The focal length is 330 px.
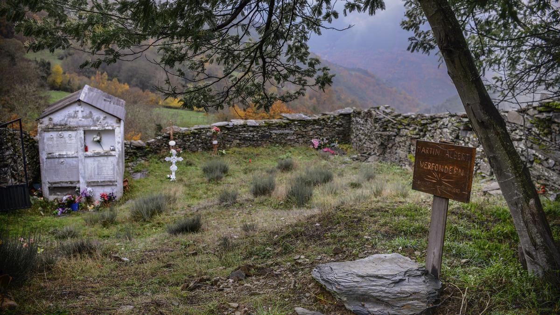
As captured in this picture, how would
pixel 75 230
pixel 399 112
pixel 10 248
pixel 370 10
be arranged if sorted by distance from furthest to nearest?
pixel 399 112 → pixel 75 230 → pixel 370 10 → pixel 10 248

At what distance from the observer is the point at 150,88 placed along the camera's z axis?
2694cm

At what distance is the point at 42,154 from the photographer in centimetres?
859

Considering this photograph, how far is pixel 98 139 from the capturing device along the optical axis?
9.08 metres

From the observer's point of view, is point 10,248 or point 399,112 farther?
point 399,112

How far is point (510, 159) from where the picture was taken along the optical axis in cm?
283

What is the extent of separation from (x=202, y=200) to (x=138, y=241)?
2912mm

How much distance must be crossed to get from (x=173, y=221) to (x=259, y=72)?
3.71 meters

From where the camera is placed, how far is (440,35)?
287cm

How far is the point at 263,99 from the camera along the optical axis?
16.6ft

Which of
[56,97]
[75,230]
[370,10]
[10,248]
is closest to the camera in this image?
[10,248]

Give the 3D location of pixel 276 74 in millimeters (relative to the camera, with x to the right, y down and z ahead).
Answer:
(-46, -1259, 4996)

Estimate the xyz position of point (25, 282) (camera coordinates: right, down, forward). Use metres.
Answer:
(-2.74, 1.34, 3.52)

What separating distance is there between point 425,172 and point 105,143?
886cm

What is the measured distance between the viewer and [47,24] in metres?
3.53

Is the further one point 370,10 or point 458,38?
point 370,10

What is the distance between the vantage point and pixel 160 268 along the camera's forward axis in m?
4.34

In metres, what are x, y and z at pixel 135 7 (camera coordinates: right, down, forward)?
(-1.27, -1.32, 2.88)

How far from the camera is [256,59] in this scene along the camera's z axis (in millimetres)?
4793

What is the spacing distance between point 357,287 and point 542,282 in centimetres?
160

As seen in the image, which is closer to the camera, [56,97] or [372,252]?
[372,252]

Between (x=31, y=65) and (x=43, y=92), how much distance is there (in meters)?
1.38

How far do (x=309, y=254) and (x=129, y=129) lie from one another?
16.9 meters
